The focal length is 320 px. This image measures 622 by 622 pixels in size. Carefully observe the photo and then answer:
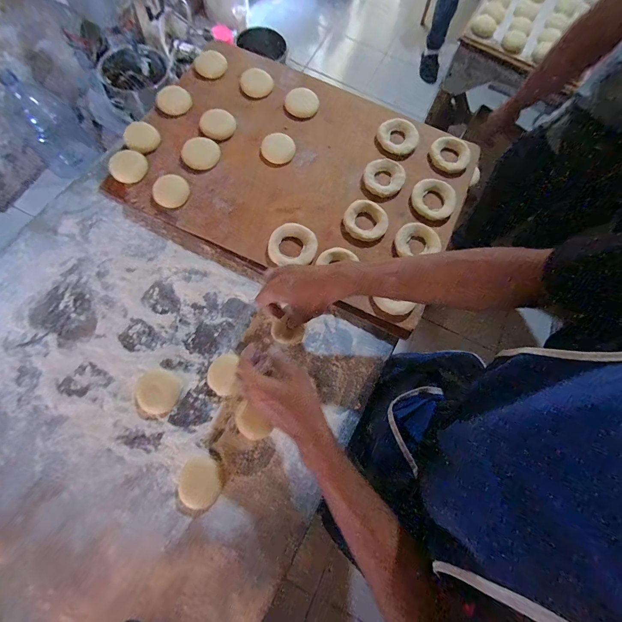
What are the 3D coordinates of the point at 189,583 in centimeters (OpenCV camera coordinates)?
(-15.6, 34.9, 40.5)

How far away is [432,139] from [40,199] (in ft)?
6.117

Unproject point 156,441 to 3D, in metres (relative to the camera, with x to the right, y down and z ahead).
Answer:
(-0.219, 0.186, 0.451)

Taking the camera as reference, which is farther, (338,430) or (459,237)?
(459,237)

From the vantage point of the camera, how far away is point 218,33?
6.237 ft

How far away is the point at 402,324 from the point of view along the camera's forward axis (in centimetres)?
50.4

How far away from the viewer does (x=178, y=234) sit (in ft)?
1.828

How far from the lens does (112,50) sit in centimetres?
141.4

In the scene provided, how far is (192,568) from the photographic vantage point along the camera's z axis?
409 mm

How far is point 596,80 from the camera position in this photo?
28.01 inches

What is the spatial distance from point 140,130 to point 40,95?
142.4 cm

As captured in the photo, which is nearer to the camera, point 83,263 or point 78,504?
point 78,504

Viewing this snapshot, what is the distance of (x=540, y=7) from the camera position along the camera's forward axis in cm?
108.0

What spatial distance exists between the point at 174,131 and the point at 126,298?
32.7cm

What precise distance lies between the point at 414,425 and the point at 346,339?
168 mm

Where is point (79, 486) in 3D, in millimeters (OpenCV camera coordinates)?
(-310, 235, 424)

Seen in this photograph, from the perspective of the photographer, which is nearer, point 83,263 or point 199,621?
point 199,621

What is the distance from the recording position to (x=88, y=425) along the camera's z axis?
1.474 ft

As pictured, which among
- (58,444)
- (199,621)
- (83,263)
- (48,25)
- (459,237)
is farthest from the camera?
(48,25)

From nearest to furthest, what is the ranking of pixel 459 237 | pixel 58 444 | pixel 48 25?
1. pixel 58 444
2. pixel 459 237
3. pixel 48 25

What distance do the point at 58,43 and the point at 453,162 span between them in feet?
5.938

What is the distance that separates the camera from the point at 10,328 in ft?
1.582

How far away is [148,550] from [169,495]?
65 millimetres
